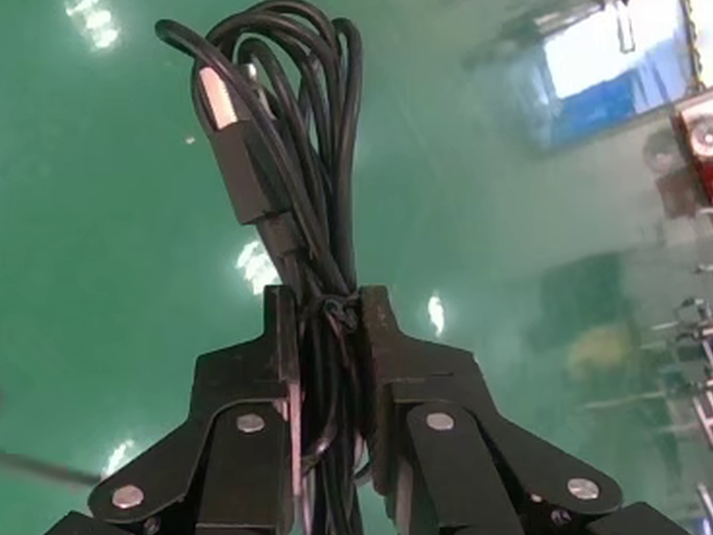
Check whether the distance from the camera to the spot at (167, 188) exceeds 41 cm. yep
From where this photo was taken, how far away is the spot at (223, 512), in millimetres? ~94 mm
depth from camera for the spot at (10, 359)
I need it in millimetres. ~586 mm
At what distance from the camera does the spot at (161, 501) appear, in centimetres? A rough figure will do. ~10 cm
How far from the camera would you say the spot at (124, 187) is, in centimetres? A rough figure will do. ~75 cm
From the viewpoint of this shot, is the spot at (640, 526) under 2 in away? nope
